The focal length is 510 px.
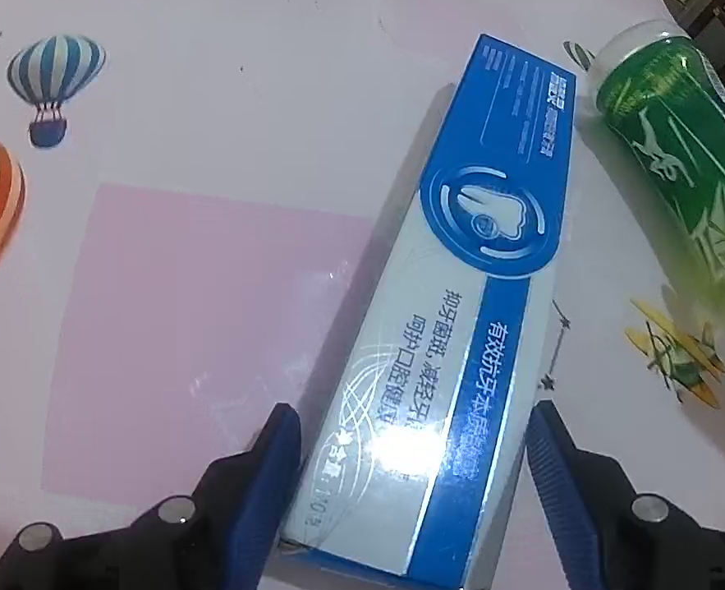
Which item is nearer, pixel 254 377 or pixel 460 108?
pixel 254 377

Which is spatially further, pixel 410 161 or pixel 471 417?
pixel 410 161

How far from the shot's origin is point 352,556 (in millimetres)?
92

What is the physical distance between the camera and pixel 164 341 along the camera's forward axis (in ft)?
0.436

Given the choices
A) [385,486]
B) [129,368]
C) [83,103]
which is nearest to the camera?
[385,486]

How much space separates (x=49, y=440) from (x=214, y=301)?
0.062 metres

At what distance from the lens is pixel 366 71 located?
205 mm

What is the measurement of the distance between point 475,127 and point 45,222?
0.463 feet

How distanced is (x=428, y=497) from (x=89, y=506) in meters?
0.085

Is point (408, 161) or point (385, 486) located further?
point (408, 161)

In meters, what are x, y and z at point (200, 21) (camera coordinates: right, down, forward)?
(-0.074, -0.118, 0.191)

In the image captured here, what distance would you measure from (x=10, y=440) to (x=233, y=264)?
3.33 inches

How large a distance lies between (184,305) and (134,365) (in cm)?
2.3

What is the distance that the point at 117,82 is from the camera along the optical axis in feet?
0.539

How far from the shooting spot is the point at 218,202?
6.15 inches

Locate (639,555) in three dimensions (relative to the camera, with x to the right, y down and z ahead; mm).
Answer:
(43, 42, 64)

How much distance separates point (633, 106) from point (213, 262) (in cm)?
20.5

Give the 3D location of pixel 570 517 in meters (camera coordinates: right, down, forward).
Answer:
(0.037, 0.041, 0.080)

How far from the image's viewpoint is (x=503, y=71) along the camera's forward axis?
174 mm

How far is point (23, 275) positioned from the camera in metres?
0.126

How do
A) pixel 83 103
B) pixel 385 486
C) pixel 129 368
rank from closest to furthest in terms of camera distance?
pixel 385 486 → pixel 129 368 → pixel 83 103

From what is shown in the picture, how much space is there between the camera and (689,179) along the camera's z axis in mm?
195

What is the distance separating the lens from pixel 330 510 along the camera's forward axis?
3.81 inches
